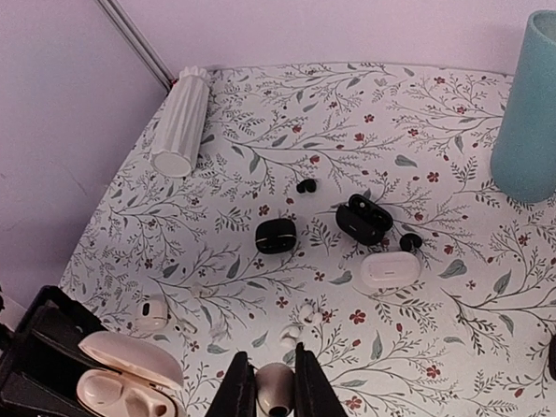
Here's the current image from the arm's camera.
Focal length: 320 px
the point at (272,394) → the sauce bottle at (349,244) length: not found
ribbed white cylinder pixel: (184,123)
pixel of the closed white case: (389,270)
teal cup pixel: (536,109)
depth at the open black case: 365mm
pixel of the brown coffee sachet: can't see any brown coffee sachet
